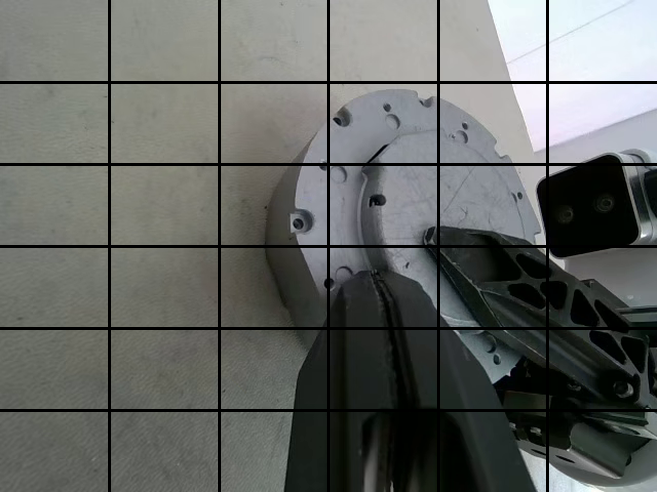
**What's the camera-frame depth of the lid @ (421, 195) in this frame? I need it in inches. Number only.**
4.5

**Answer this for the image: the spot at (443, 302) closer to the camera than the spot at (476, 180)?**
yes

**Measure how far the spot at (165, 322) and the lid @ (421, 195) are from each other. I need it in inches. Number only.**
2.9

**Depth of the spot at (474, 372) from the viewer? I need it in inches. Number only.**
2.6

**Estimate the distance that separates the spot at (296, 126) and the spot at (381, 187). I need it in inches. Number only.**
1.8

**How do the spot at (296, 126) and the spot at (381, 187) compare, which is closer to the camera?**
spot at (381, 187)

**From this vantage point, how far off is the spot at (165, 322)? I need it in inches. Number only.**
3.5

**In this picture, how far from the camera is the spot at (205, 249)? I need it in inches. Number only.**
3.9

